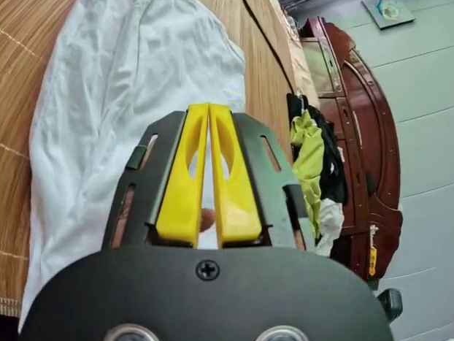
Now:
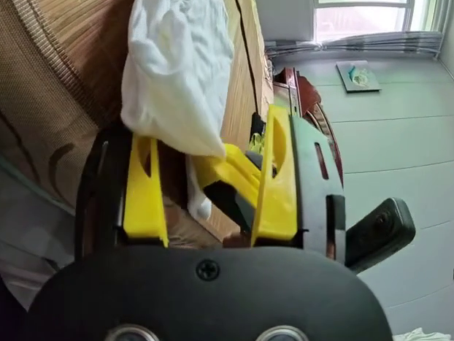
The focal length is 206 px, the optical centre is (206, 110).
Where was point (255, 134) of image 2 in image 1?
[295, 118]
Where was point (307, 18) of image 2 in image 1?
out of view
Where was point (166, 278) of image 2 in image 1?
on the gripper
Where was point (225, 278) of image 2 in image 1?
on the gripper
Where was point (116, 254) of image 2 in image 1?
on the gripper
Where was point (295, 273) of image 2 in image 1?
on the gripper
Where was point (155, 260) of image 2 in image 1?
on the gripper
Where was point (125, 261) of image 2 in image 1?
on the gripper
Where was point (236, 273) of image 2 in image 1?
on the gripper
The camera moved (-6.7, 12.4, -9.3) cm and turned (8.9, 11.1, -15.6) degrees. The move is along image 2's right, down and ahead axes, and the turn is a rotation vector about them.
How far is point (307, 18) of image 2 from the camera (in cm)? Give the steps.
Match in image 1: out of view, so can't triangulate
Estimated depth ≈ 226.7 cm
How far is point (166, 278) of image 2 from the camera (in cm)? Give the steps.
Match in image 1: it moves with the camera, so can't triangulate
Estimated depth ≈ 4.3 cm
